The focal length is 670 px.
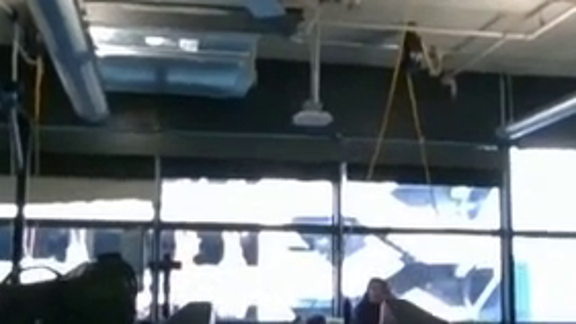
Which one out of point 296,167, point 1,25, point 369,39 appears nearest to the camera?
point 1,25

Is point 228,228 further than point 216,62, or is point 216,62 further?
point 228,228

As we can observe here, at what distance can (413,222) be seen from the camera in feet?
15.09

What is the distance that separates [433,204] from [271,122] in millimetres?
1247

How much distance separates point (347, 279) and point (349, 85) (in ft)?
4.36

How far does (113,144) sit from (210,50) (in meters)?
0.97

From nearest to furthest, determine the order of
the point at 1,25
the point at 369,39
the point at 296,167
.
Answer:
the point at 1,25, the point at 369,39, the point at 296,167

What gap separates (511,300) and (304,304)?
141.5 cm

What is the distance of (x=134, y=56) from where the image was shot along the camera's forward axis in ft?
13.00

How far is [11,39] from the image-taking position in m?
3.87

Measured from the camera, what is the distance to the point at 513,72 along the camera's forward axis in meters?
4.82

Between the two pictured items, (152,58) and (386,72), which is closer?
(152,58)

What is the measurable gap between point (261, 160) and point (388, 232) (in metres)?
0.99

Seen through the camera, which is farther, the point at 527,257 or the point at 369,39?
the point at 527,257

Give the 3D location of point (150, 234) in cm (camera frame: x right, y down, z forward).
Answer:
(-92.2, 48.9, 439.5)

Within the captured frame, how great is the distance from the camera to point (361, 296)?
4.47 m

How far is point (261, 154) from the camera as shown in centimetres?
454.6

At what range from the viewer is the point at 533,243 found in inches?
182.82

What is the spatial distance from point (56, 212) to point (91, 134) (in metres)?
0.57

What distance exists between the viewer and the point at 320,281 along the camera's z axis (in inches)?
175.94

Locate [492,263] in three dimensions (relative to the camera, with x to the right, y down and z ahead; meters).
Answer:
(1.403, 0.704, 4.622)

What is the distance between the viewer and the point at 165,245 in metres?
4.40

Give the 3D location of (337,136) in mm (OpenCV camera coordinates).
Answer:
(328, -166, 4610)
